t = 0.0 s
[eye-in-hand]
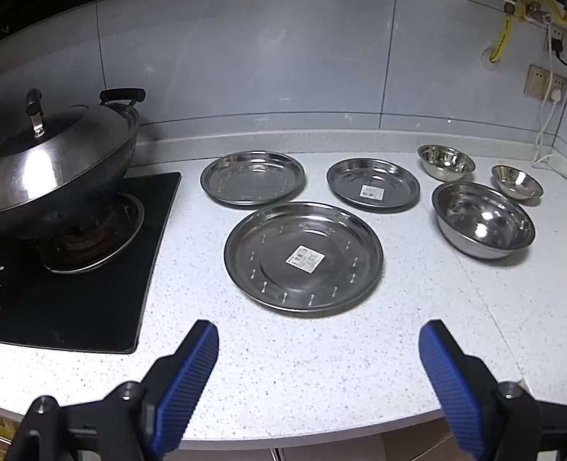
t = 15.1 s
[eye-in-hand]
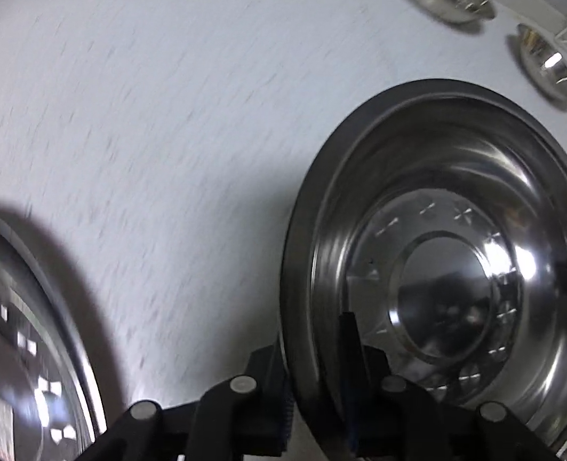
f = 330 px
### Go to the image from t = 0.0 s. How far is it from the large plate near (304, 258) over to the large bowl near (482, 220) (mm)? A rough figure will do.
328mm

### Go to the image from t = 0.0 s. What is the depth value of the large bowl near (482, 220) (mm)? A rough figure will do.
498mm

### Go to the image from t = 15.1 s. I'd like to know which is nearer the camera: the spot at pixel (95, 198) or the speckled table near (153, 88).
the spot at pixel (95, 198)

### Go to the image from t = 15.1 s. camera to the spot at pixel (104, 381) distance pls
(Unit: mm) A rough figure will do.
127mm

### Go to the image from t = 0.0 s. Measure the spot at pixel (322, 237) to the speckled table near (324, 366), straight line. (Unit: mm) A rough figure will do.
207mm

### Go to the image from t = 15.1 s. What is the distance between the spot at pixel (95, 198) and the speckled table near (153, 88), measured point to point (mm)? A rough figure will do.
73mm

